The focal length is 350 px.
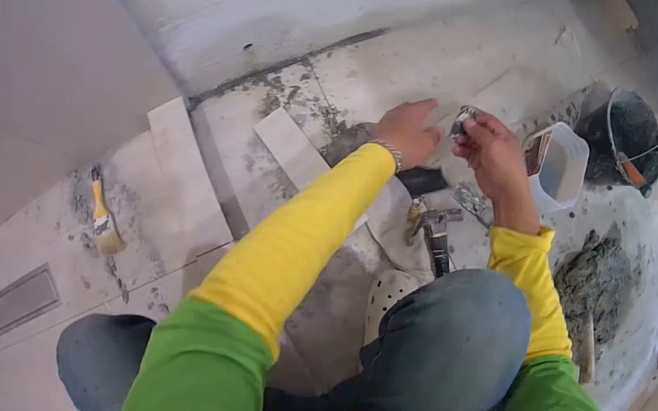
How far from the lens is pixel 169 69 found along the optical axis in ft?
1.646

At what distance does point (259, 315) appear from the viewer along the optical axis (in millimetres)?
269

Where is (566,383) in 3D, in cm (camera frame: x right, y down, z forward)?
(24.1, 19.9, 26.7)

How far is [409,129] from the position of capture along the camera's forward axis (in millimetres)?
419

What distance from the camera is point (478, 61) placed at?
73.8cm

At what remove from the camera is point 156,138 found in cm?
57.1

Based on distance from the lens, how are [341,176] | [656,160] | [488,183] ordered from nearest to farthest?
[341,176]
[488,183]
[656,160]

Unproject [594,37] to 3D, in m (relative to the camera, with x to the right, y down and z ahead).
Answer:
(0.845, -0.534, 0.773)

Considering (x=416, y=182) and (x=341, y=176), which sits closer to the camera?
(x=341, y=176)

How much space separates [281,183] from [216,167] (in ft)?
0.461

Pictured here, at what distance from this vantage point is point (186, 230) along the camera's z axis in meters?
0.600

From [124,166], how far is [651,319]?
1.566 m

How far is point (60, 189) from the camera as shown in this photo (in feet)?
2.020

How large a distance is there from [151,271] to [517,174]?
66.9cm

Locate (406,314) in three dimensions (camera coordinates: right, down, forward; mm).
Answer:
(71, 105, 313)

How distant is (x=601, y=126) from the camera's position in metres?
0.603

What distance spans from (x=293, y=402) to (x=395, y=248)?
1.157 feet

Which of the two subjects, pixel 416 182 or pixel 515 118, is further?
pixel 515 118

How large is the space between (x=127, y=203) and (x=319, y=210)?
508mm

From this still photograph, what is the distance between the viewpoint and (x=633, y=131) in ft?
2.085

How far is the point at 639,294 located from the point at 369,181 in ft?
3.346

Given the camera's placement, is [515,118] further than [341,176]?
Yes

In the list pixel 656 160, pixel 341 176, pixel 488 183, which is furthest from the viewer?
pixel 656 160
